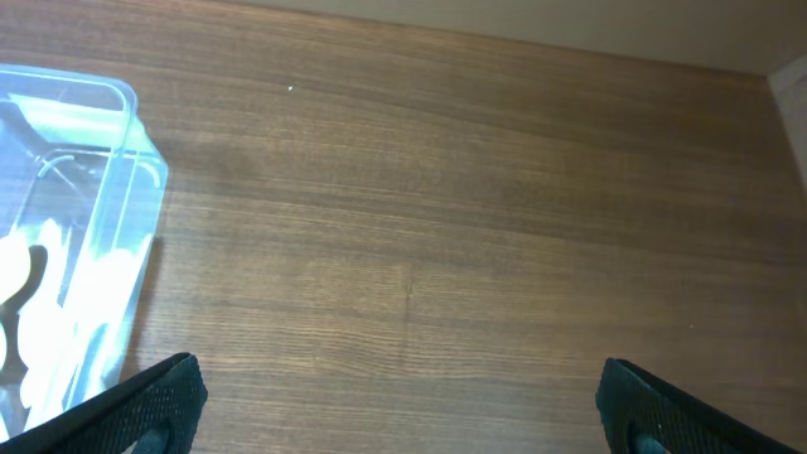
The approach-axis offset between the TCP and the container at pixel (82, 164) is 11.0 inches.
